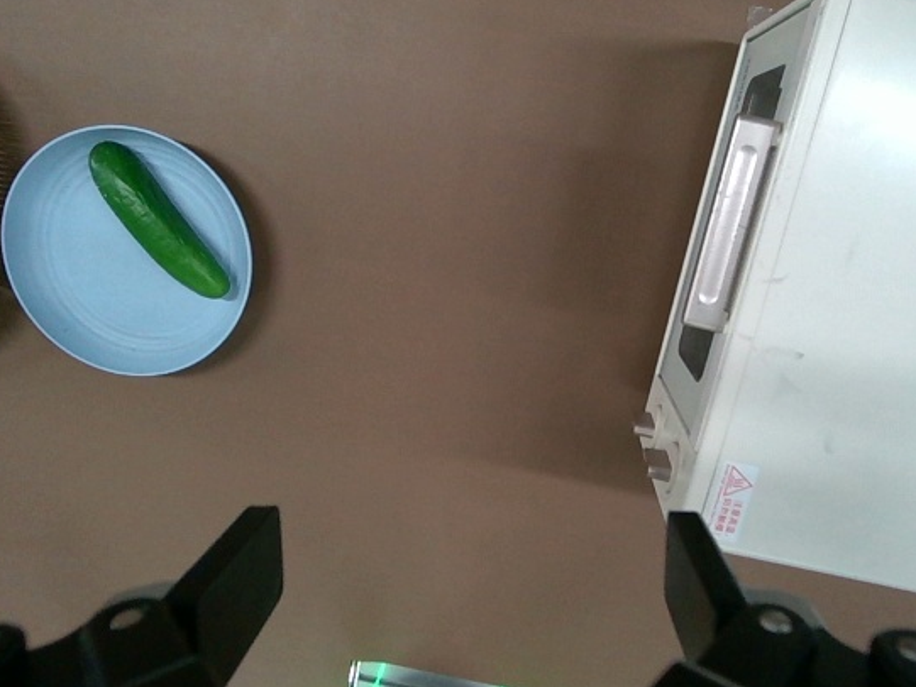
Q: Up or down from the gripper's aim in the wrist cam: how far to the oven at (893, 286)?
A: Up 0.023m.
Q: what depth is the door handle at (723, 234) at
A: 0.402m.
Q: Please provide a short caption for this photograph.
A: Cucumber near a toaster oven
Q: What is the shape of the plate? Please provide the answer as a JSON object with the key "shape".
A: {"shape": "round"}
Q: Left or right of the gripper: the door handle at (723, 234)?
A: Right.
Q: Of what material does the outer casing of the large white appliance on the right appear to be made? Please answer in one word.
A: Metal
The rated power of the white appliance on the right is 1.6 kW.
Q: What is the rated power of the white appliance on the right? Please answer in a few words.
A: 1.6 kW
